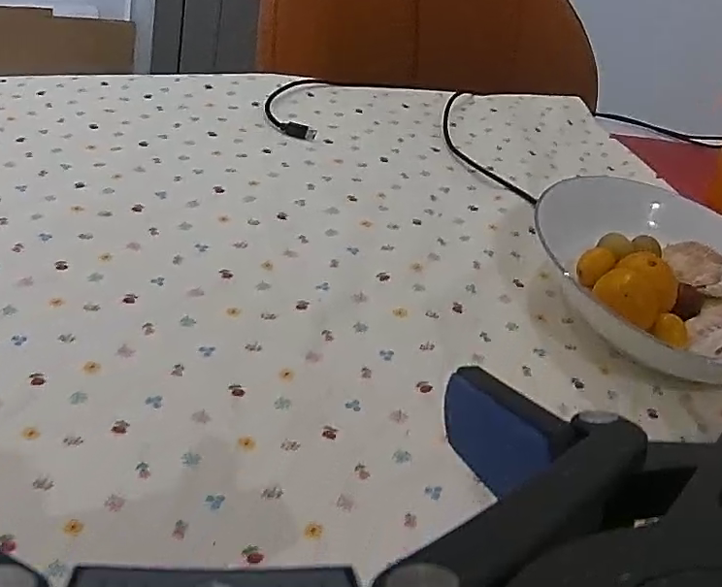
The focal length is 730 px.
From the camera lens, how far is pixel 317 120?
554 millimetres

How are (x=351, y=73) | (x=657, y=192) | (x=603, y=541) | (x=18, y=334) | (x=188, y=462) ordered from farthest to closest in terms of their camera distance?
(x=351, y=73) > (x=657, y=192) > (x=18, y=334) > (x=188, y=462) > (x=603, y=541)

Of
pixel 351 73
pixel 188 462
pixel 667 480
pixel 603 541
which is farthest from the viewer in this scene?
pixel 351 73

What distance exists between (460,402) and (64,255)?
0.922 ft

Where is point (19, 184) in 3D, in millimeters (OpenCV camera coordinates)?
(-205, -64, 399)

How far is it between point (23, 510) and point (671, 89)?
4.243ft

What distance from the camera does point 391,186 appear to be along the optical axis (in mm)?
492

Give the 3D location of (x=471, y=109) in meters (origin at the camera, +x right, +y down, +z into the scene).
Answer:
(0.103, -0.163, 0.637)

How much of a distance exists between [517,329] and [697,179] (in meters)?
0.370

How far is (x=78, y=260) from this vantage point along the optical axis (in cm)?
35.5

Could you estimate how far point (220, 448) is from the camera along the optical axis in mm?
280

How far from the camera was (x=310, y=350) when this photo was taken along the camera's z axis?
13.35 inches

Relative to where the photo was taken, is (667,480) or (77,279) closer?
(667,480)

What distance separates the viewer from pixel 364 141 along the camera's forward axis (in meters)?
0.541

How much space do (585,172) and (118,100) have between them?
38.5 cm

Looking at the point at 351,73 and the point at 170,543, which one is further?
the point at 351,73

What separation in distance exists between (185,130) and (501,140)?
261 mm

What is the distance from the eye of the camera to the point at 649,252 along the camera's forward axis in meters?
0.436

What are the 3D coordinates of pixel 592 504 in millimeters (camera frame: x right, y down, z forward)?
(29, 26, 83)

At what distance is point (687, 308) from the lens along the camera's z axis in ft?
1.331

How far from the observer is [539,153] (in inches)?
22.98

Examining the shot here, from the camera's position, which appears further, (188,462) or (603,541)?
(188,462)

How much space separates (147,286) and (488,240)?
213 millimetres
